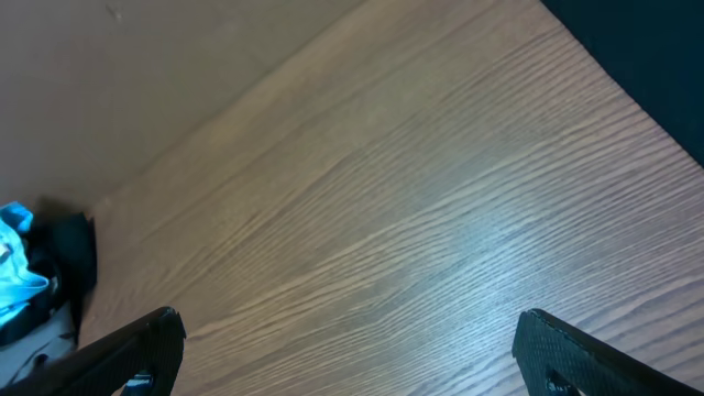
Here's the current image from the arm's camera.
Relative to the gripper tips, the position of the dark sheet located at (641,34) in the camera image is higher.
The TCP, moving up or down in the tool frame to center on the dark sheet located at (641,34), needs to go 2.8 inches up.
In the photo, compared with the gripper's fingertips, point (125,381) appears lower.
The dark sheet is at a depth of 13.8 inches.
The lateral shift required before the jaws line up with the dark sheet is 11.3 inches to the right.
